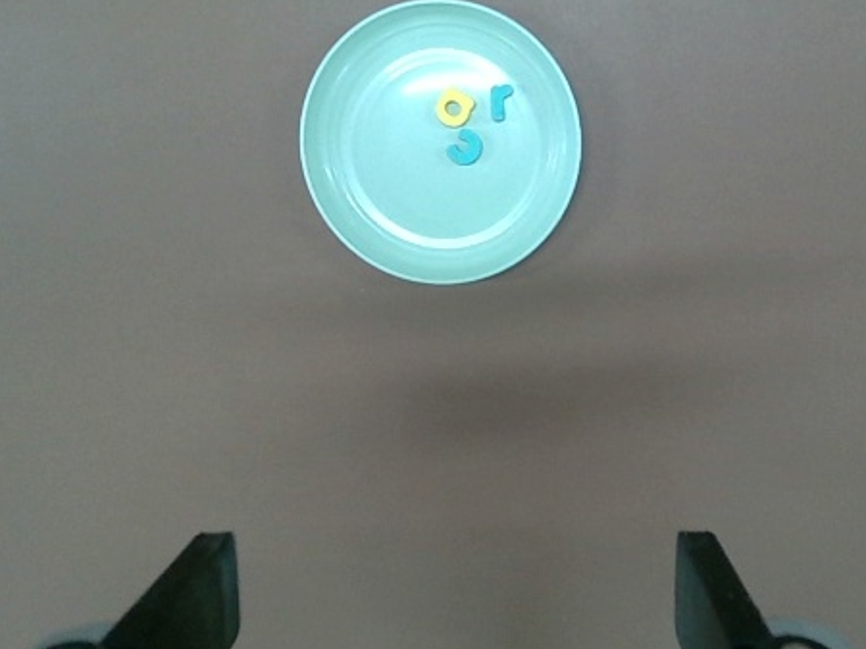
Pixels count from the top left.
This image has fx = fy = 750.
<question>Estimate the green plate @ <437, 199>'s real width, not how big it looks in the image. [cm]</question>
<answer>Close to 19.7cm.</answer>
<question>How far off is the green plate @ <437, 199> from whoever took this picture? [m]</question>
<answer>It's about 0.543m away.</answer>
